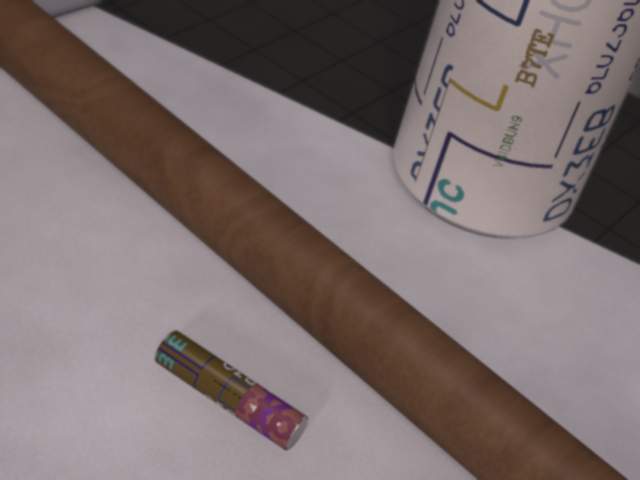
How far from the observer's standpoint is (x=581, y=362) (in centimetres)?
34.2

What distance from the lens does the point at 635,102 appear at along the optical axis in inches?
18.37

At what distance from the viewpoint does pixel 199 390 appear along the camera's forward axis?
0.298 m

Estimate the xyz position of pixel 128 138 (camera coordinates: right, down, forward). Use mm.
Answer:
(-59, -31, 344)

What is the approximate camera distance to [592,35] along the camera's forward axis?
0.321 meters

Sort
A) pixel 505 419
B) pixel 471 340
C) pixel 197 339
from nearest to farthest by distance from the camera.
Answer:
1. pixel 505 419
2. pixel 197 339
3. pixel 471 340

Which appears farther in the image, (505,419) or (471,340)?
(471,340)

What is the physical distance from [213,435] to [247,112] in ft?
0.478

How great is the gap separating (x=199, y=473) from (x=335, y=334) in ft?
0.175

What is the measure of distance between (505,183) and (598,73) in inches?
1.83

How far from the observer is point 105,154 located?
0.353 meters

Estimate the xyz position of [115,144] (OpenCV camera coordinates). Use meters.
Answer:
(-0.063, -0.029, 0.347)

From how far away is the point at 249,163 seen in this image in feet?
1.248

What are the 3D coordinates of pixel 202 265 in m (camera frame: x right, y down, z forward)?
(-0.035, 0.008, 0.339)

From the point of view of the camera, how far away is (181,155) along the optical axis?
13.26 inches

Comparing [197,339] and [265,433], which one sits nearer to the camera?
[265,433]

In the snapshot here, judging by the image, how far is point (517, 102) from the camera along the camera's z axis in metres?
0.338

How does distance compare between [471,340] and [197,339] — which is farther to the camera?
[471,340]

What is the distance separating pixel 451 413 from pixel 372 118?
0.521 ft

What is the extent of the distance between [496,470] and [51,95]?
0.606 ft

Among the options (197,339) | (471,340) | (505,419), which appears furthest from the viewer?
(471,340)

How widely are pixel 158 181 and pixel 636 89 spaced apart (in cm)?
212.6

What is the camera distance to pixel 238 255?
324mm
